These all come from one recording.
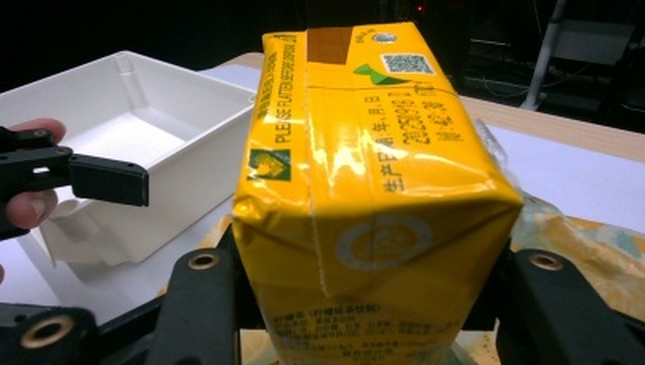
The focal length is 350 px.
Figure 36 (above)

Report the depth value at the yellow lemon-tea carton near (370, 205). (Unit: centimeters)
5.5
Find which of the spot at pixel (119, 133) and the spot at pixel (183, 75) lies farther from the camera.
spot at pixel (119, 133)
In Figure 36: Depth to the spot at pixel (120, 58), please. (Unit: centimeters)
46.1
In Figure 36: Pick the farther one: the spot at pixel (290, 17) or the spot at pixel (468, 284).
spot at pixel (290, 17)
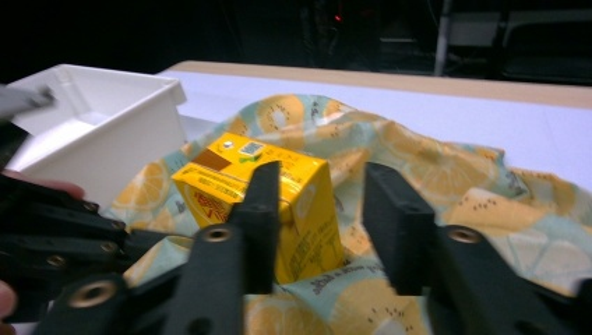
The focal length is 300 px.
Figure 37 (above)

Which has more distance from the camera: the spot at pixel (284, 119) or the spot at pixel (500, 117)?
spot at pixel (500, 117)
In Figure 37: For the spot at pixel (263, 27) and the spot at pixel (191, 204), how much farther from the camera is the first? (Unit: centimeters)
142.7
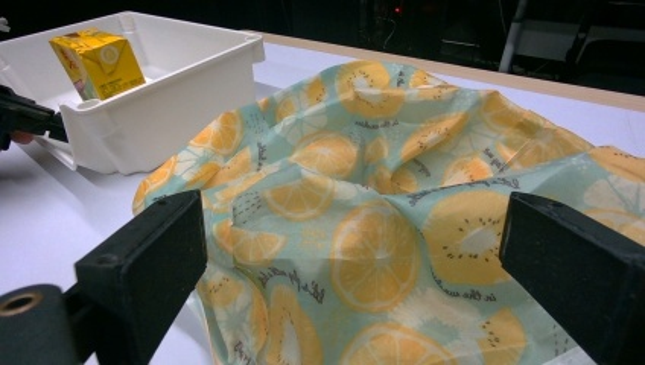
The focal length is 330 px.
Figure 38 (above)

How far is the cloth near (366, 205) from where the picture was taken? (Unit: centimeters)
15.0
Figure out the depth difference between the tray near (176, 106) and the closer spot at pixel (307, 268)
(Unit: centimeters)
16.2
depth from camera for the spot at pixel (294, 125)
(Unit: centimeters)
24.3
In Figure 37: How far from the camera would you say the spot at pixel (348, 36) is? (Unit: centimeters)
195.0
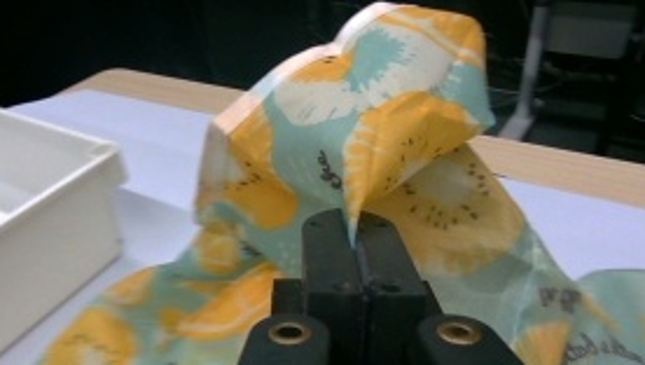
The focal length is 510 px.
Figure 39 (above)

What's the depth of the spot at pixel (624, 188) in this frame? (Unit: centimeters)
38.8
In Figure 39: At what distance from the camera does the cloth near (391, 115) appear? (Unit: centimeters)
11.5
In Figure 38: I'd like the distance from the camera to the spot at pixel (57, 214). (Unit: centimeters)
27.6
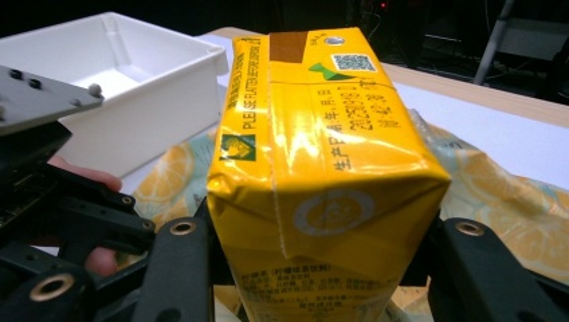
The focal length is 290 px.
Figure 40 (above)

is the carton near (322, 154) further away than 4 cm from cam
yes
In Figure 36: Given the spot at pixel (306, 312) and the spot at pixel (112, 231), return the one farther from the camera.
spot at pixel (112, 231)
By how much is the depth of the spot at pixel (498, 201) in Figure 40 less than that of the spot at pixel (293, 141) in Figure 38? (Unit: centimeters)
9.6
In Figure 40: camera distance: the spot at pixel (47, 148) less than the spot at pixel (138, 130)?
yes
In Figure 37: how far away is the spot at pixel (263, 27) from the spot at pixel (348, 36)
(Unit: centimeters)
64.5
